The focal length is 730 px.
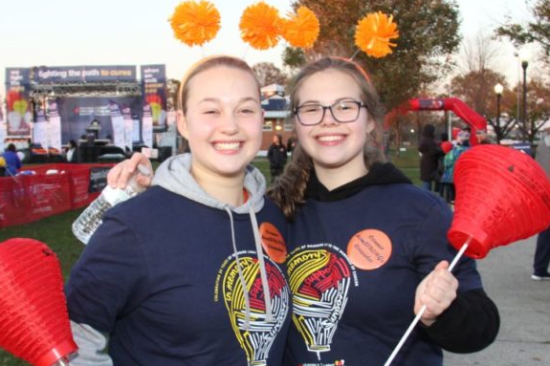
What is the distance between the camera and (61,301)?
1.84m

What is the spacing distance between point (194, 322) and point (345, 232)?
0.55 m

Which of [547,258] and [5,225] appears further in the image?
[5,225]

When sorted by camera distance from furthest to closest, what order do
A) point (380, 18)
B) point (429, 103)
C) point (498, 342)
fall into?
point (429, 103) → point (498, 342) → point (380, 18)

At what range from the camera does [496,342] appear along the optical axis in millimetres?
6498

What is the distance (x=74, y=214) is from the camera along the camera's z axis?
18273 millimetres

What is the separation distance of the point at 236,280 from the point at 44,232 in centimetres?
1330

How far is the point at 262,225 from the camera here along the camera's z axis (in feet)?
6.99

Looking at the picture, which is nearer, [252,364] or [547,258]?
[252,364]

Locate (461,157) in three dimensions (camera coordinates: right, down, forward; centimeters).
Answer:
(57, -8, 226)

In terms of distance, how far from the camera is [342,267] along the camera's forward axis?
2114mm

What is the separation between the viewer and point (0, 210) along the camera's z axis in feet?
49.2

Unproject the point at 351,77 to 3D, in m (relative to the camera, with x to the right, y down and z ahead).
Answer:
(0.24, -0.33, 2.34)

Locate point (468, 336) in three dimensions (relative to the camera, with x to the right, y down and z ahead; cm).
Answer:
(53, 42, 202)

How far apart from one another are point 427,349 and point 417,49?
92.4 feet

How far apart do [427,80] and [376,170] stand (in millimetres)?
31950

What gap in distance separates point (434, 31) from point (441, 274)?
94.6 feet

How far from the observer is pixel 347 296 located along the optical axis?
82.4 inches

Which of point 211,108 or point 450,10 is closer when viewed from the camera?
point 211,108

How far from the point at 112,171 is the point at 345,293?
886 mm

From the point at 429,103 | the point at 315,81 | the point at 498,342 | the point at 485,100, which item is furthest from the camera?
the point at 485,100

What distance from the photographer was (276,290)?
2.07 metres

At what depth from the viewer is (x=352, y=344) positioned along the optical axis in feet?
6.88
